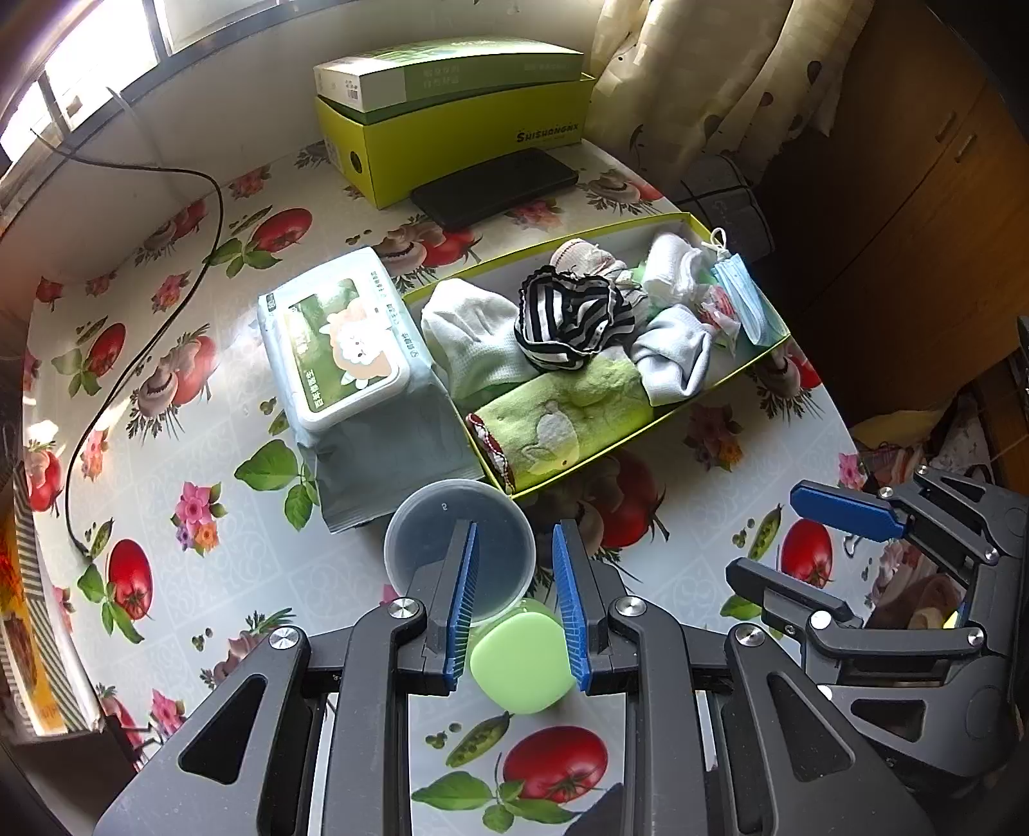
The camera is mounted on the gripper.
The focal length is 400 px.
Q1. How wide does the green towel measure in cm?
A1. Something like 5.6 cm.

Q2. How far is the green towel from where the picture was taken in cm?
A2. Somewhere near 22.2 cm.

